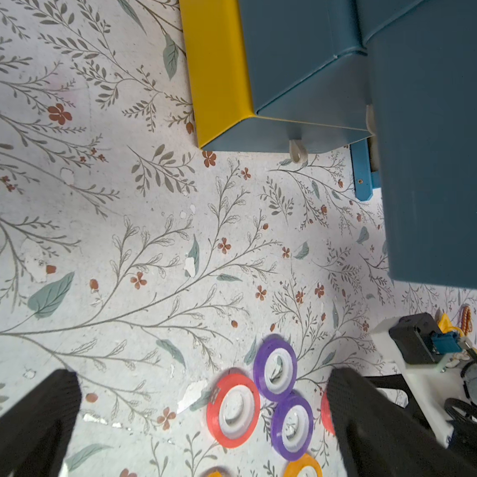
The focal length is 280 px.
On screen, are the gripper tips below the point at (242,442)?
no
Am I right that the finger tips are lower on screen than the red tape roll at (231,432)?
no
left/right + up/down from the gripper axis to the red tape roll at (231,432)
right: 0.7 inches, down: 6.9 inches
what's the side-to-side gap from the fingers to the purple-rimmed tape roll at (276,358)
right: 2.6 inches
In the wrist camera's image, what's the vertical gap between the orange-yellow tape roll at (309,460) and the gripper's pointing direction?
down: 9.8 inches
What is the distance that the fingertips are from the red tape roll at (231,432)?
roughly 7.6 inches
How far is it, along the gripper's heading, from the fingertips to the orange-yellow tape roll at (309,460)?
roughly 3.7 inches
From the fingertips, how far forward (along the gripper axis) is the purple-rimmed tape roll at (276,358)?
roughly 5.2 inches
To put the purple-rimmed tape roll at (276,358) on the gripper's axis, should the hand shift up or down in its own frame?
down
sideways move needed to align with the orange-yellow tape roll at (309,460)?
right: 4.1 inches
